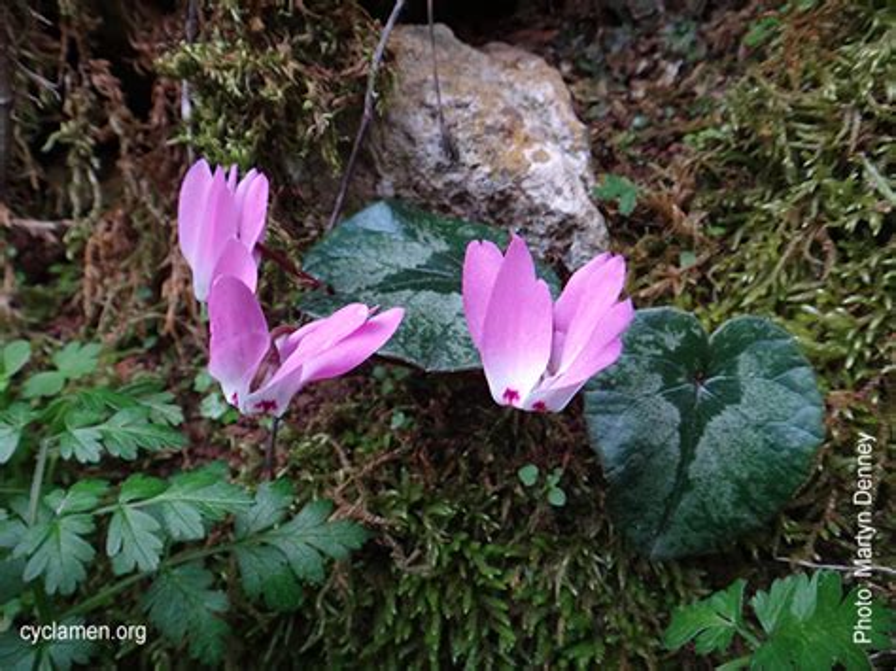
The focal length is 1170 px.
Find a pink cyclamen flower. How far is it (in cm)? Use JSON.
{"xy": [282, 352], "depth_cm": 22.1}
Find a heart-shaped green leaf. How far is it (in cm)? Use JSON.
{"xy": [405, 278], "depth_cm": 25.2}
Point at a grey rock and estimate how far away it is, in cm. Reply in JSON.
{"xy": [488, 142], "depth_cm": 29.0}
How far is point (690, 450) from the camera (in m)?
0.23
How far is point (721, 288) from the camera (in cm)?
27.0
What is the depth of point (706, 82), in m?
0.31
